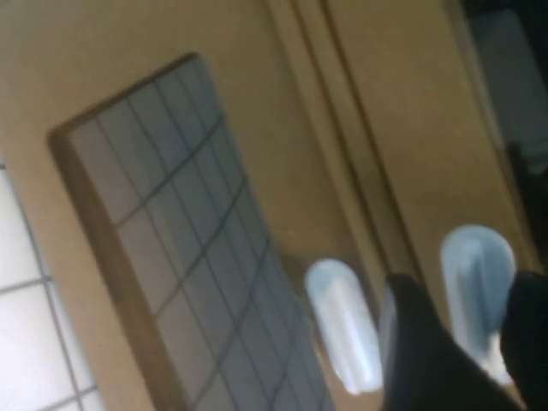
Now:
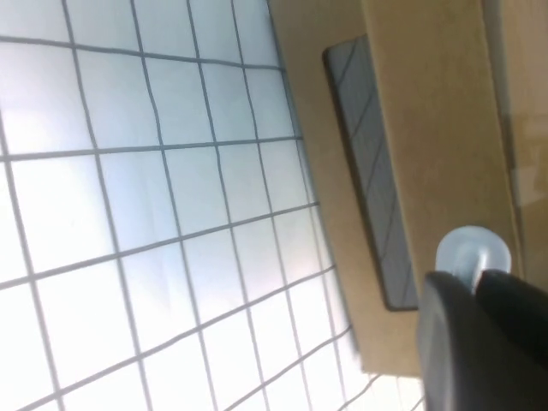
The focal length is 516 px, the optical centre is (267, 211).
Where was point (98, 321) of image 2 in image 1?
out of view
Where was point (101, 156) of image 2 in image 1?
out of view
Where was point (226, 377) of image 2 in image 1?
out of view
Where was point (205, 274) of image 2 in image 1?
out of view
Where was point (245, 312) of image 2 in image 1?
out of view
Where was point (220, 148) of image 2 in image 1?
out of view
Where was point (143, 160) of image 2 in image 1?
out of view
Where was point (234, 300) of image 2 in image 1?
out of view
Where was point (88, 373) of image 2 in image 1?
out of view
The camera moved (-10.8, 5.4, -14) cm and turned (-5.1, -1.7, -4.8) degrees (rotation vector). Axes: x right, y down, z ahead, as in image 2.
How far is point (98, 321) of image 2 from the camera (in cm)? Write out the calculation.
Match in image 1: out of view, so can't triangulate
Depth by eye ≈ 23.2 cm
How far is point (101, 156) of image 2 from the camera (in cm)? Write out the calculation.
Match in image 1: out of view, so can't triangulate
Depth by eye ≈ 24.5 cm
